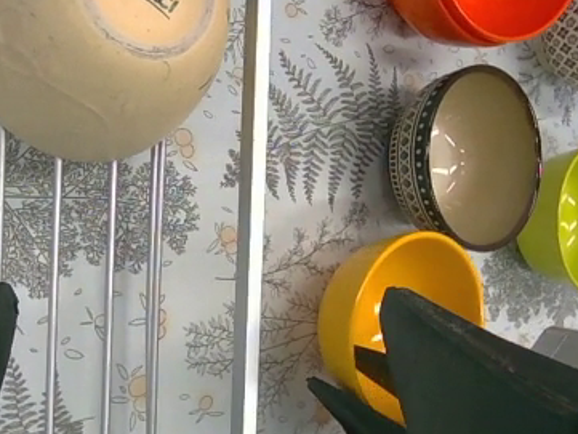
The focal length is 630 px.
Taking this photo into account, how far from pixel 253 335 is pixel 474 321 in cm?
19.6

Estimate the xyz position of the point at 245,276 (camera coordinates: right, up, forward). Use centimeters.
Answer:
(-1.7, -2.3, 24.3)

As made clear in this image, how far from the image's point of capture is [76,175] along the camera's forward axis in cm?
29.4

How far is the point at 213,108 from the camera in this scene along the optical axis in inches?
13.48

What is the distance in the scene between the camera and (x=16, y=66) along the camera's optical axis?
0.658 feet

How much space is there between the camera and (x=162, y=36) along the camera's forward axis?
0.666ft

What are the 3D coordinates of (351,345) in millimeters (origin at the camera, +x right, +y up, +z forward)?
(32, -67, 334)

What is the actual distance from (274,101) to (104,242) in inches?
5.18

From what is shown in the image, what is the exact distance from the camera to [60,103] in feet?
0.679

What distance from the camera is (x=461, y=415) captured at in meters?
0.109

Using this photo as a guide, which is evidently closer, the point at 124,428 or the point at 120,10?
the point at 120,10

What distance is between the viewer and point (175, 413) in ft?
1.081

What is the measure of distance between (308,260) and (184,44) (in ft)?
0.663

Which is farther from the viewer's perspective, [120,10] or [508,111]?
[508,111]

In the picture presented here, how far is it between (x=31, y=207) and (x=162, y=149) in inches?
2.90

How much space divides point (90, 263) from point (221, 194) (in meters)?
0.084

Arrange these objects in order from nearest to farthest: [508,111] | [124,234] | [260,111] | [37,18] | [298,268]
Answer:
[37,18], [260,111], [124,234], [298,268], [508,111]

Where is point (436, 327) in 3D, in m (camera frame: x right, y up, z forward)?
(0.027, -0.021, 0.121)

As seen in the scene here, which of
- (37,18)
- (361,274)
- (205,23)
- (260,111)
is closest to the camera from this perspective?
(37,18)

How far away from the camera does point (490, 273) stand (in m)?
0.501

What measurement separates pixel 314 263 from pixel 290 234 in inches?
1.03

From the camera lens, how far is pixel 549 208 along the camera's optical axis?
466 millimetres

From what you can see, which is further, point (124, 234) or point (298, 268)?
point (298, 268)
